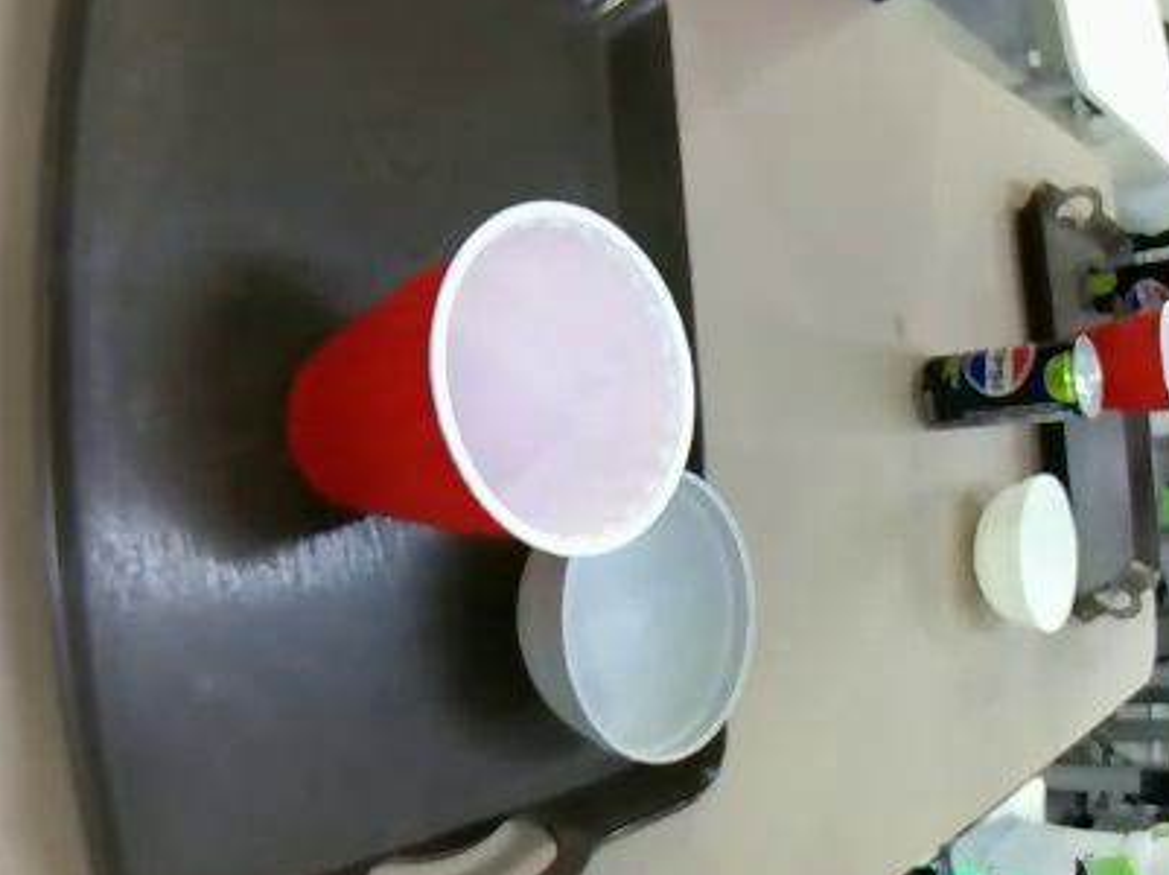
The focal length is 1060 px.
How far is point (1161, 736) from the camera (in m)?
2.828
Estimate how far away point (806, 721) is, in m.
0.590
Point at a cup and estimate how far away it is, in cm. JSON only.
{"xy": [494, 386], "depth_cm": 34.7}
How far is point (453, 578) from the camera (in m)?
0.405
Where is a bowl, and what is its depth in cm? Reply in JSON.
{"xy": [639, 616], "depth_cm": 44.6}
